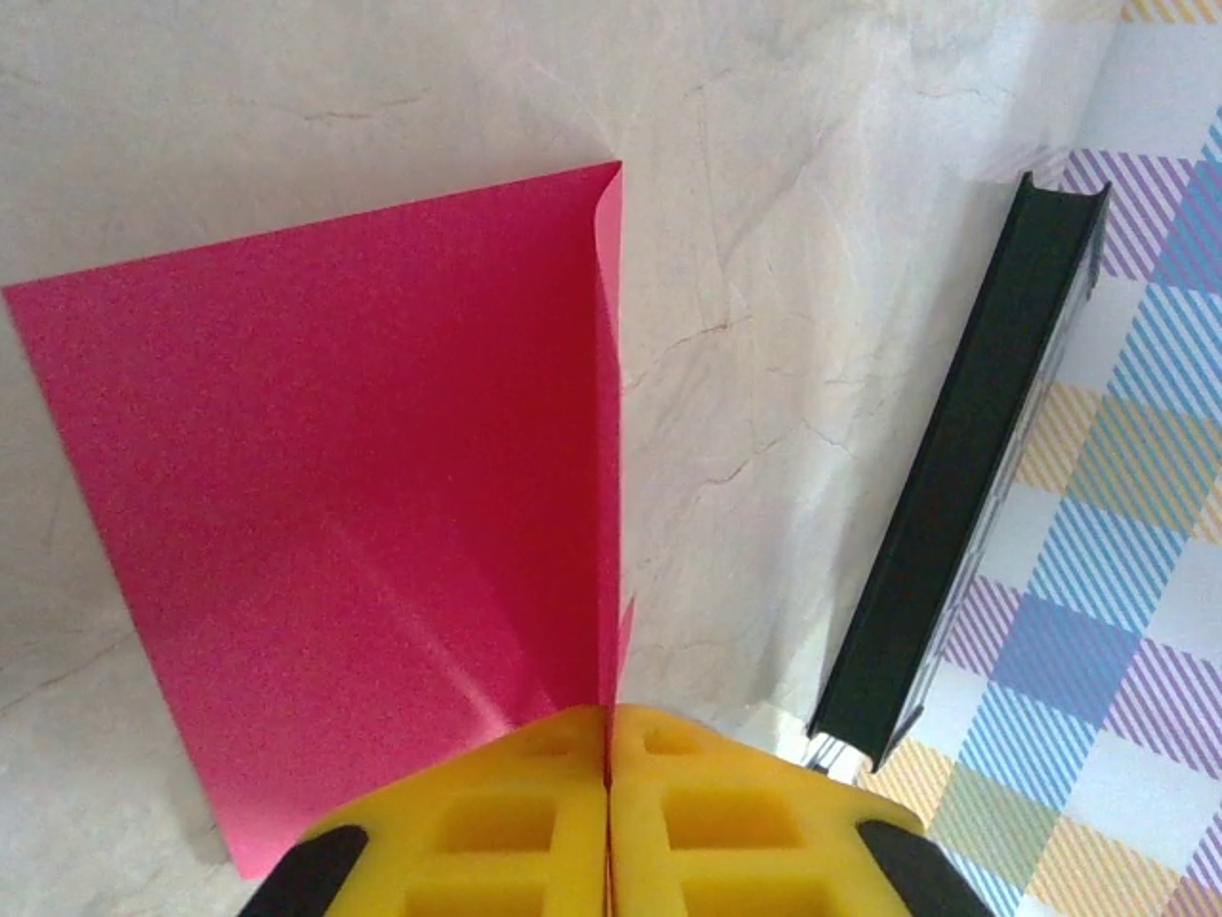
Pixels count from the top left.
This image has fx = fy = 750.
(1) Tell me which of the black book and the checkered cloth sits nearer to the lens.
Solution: It's the black book.
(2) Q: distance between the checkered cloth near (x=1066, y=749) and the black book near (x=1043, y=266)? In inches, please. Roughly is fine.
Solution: Looks like 17 inches.
